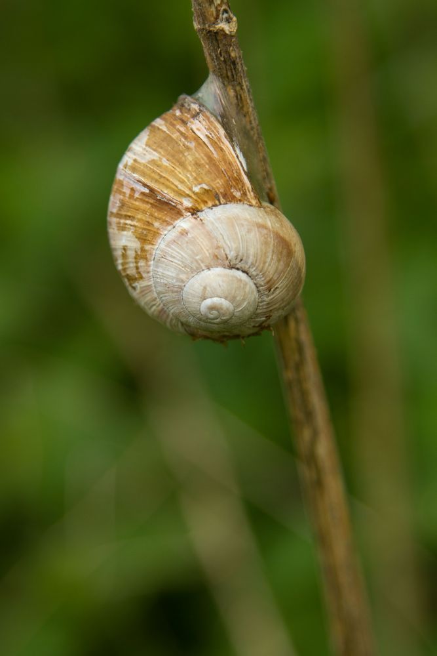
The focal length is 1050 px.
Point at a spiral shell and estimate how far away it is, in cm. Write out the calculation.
Pixel: (200, 231)
Edges: (149, 125), (251, 334)
Span in pixels = √((251 - 149)² + (334 - 125)²) = 233 px
Physical span ≈ 3.3 cm
Depth = focal length · physical span / span in pixels = 1050 · 3.3 / 233 = 14.9 cm
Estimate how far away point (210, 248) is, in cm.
14.8
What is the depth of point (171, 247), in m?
0.150
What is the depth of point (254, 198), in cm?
14.7
